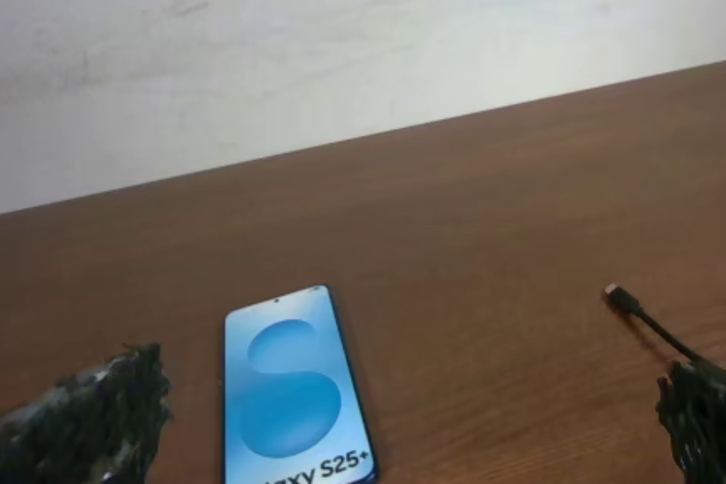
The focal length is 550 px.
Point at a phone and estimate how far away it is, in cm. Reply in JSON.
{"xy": [298, 442], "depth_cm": 28.4}
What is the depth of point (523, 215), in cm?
45.8
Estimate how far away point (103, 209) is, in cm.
56.1
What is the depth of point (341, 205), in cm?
50.9
